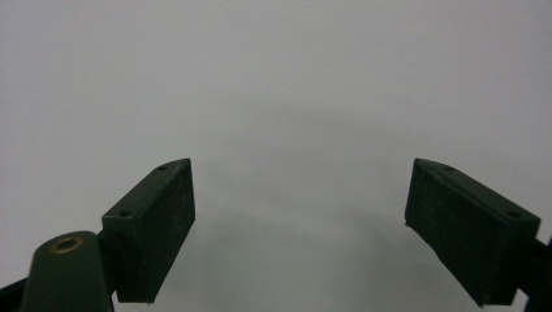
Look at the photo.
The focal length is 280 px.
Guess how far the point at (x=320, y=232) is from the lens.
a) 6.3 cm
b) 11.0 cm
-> b
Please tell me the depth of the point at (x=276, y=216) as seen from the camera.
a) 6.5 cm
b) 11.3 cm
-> b
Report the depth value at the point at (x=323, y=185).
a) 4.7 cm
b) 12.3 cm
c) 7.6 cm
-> b
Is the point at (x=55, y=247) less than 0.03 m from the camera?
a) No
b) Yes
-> a
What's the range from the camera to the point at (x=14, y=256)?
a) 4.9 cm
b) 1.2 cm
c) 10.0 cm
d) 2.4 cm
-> c
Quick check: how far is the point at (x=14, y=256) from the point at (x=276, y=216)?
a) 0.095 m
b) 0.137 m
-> a
